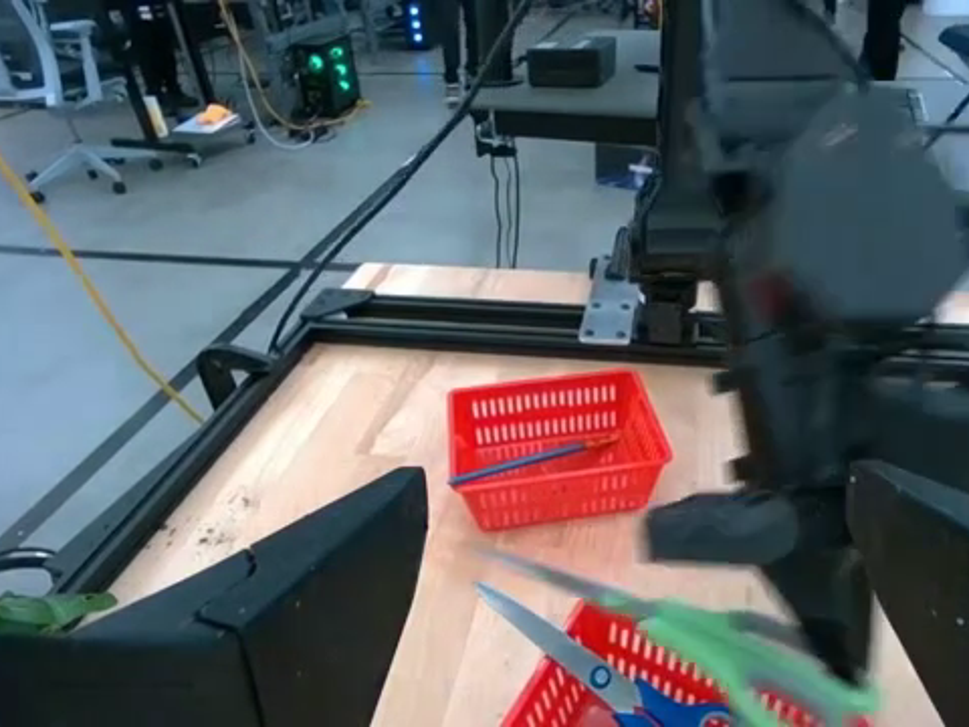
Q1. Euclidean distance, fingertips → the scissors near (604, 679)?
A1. 25.8 centimeters.

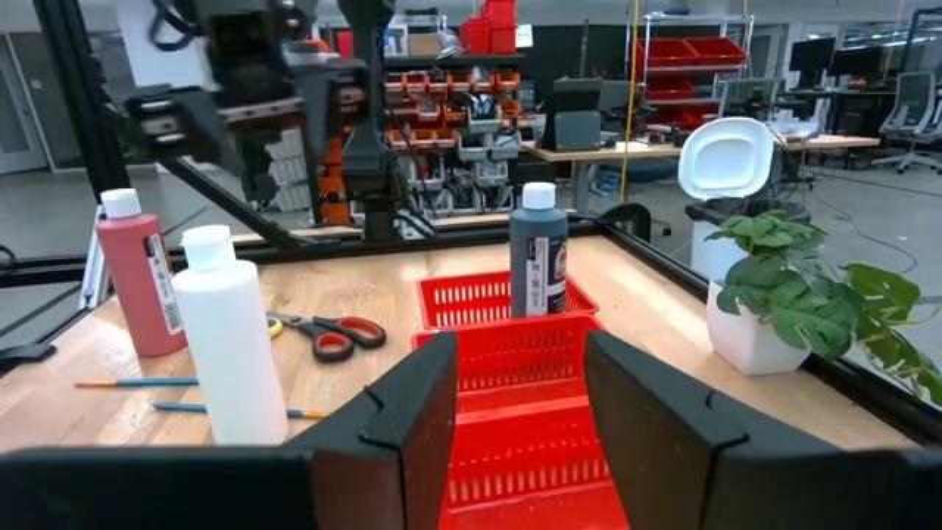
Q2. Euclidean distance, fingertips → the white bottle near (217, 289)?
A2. 24.5 centimeters.

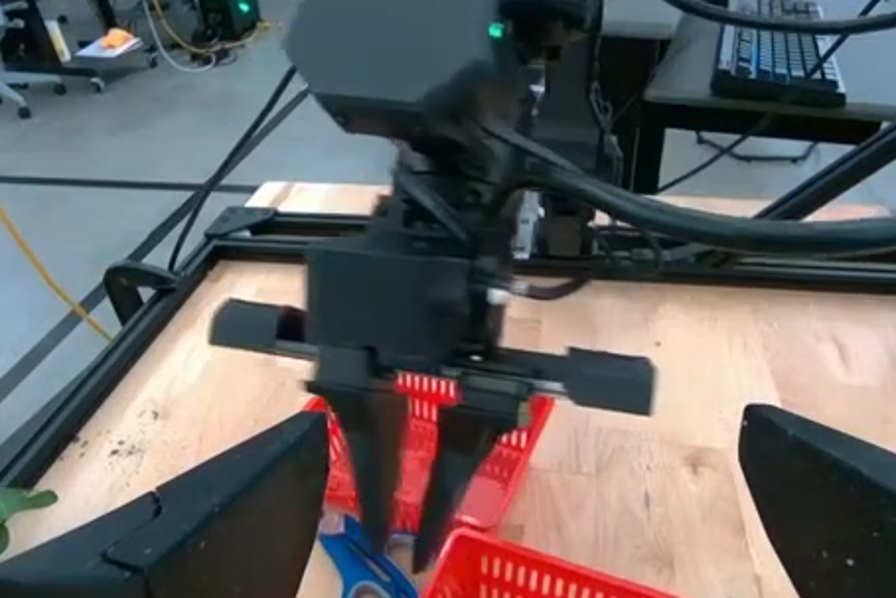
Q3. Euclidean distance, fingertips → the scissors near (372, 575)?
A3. 31.5 centimeters.

